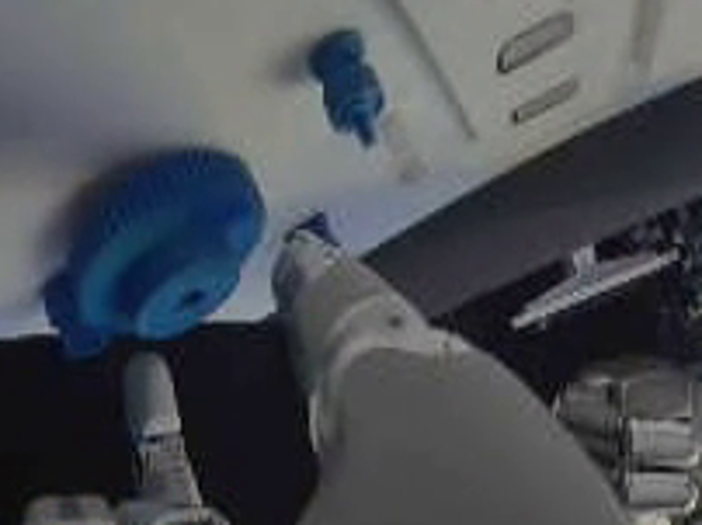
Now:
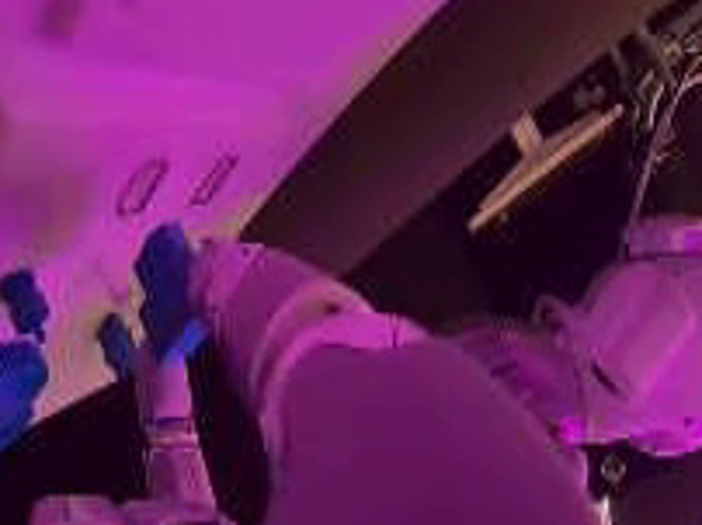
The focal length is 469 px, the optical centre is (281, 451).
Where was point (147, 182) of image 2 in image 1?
[530, 48]
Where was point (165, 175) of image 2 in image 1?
[539, 56]
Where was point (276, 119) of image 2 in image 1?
[602, 84]
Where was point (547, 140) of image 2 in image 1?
[598, 266]
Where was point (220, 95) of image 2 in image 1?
[630, 12]
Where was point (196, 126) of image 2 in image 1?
[598, 26]
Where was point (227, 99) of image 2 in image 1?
[627, 22]
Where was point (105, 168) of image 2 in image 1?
out of view
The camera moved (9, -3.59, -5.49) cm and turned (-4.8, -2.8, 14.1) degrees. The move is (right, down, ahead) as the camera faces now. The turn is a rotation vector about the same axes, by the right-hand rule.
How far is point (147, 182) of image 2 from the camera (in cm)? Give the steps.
In image 1: (530, 48)
Lens distortion: too large to triangulate
Depth ≈ 14.0 cm
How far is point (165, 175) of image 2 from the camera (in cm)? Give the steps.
In image 1: (539, 56)
Lens distortion: too large to triangulate
Depth ≈ 14.3 cm
